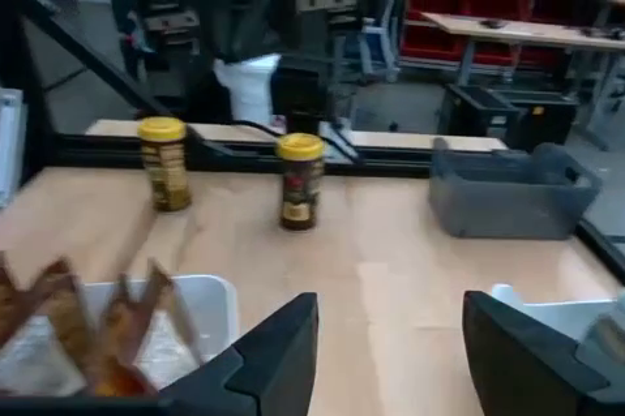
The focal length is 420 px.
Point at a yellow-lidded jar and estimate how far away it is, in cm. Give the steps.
Position in the image: (161, 131)
Edges: (161, 118), (167, 210)
Apparent size = √((167 − 161)² + (210 − 118)²) = 92 px
True size ≈ 10.9 cm
Distance = focal length × true size ÷ apparent size = 420 × 10.9 ÷ 92 = 49.8 cm
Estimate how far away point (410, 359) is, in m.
0.369
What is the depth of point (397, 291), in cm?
44.0
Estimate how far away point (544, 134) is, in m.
2.419
